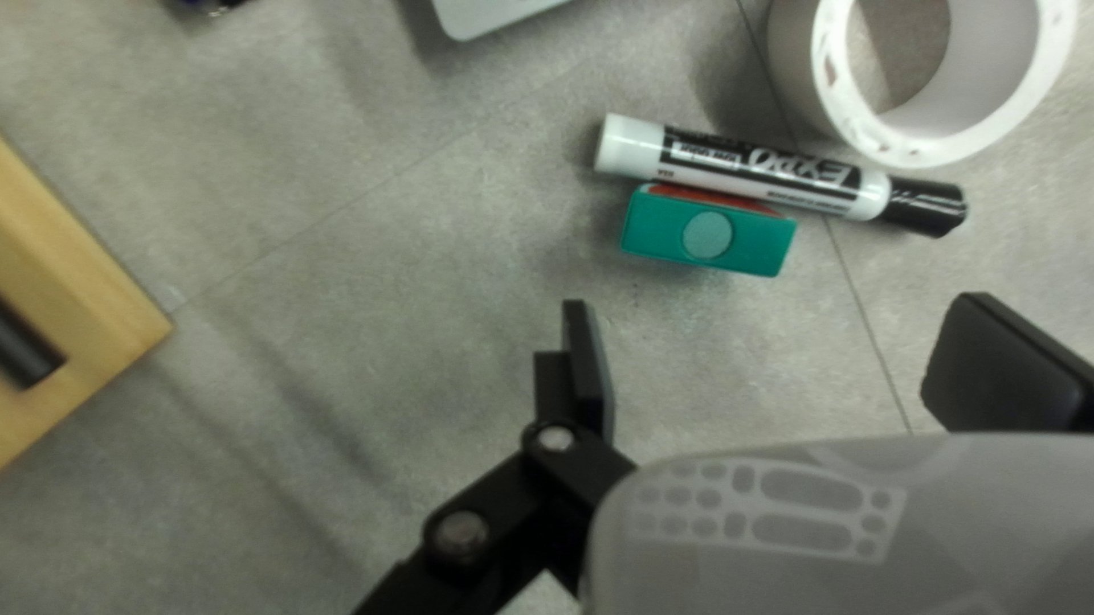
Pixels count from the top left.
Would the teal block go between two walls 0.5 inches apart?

No.

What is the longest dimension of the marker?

4.7 inches.

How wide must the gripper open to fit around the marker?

0.6 inches.

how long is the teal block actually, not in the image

2.0 inches.

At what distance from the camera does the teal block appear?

7.5 inches.

